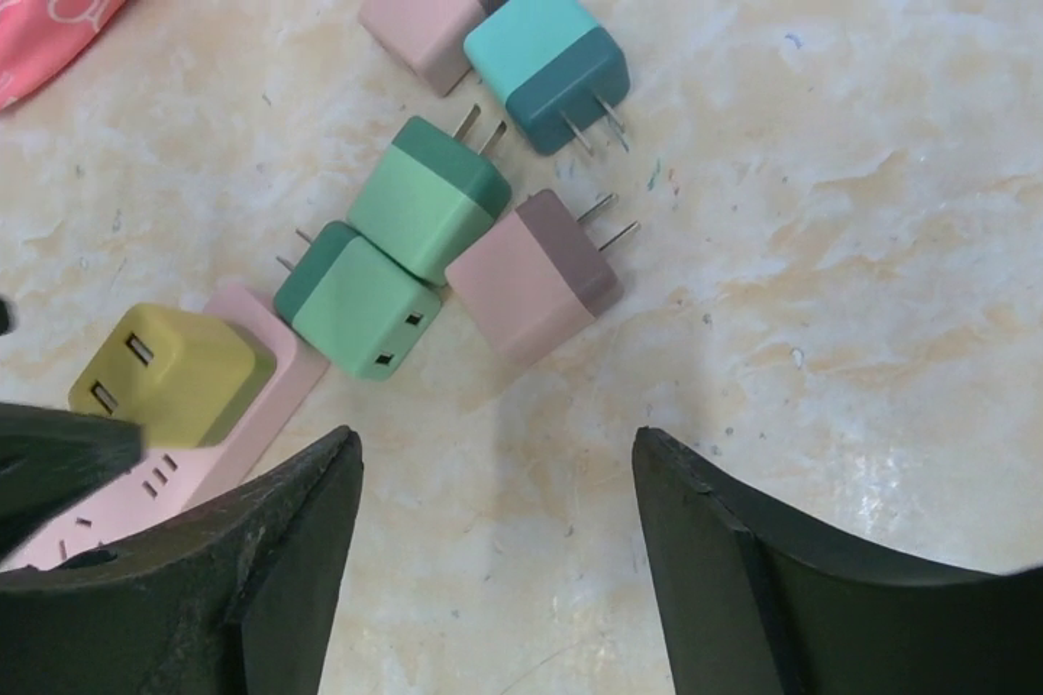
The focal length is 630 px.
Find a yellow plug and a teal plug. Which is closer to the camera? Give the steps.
Yellow plug: at (177, 372), depth: about 17.9 cm
Teal plug: at (433, 199), depth: about 21.1 cm
Depths: 17.9 < 21.1
Closer to the camera: yellow plug
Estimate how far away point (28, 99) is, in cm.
31.3
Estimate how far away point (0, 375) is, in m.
0.293
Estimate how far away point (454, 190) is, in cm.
20.9
